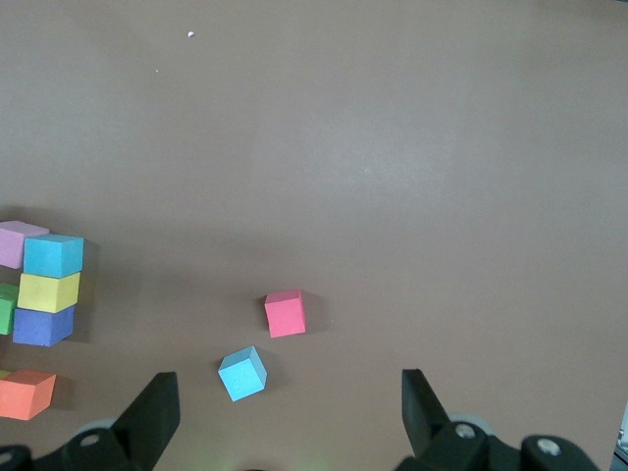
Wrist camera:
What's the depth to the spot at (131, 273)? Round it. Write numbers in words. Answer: Sixty-seven centimetres.
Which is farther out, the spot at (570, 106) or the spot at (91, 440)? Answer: The spot at (570, 106).
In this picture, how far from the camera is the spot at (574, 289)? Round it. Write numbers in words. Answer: Sixty-nine centimetres.
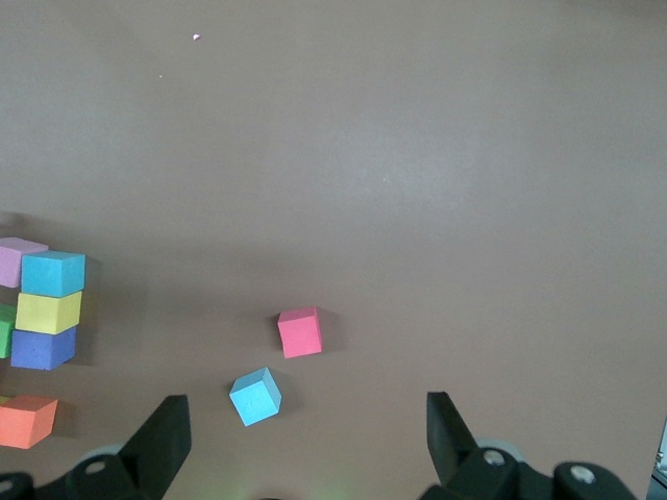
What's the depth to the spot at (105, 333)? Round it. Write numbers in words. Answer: Sixty-eight centimetres.
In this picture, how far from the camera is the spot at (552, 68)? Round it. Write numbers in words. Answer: Sixty-four centimetres.
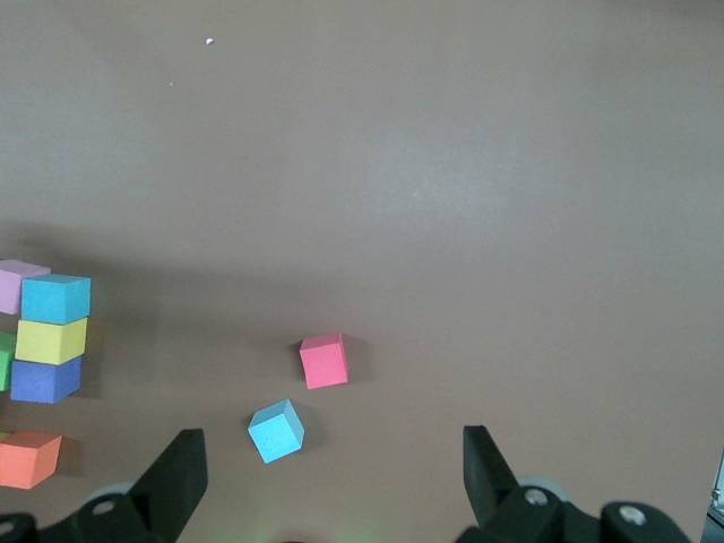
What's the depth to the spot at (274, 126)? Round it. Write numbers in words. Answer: Sixty-four centimetres.
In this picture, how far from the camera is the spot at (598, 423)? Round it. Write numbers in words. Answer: Seventy-one centimetres.
